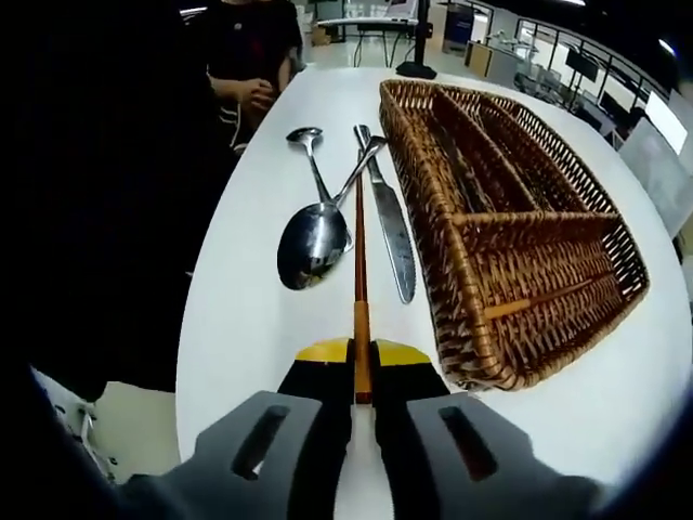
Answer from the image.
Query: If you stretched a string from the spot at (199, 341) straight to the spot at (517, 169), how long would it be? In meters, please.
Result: 0.353 m
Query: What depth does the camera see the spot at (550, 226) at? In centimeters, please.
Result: 13.2 cm
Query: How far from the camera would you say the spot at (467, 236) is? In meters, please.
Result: 0.133 m
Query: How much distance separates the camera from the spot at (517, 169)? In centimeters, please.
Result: 21.6 cm
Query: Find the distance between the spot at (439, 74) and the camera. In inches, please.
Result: 18.5 in
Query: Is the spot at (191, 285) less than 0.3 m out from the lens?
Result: yep
